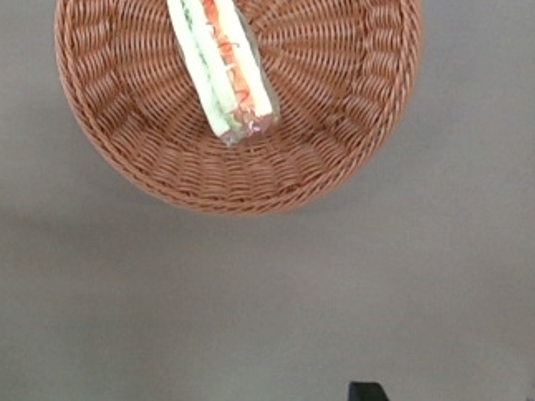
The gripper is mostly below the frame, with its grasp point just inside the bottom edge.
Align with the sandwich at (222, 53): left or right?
right
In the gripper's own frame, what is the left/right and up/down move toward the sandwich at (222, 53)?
2.2 cm right, 9.6 cm up
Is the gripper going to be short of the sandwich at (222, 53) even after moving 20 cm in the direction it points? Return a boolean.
true
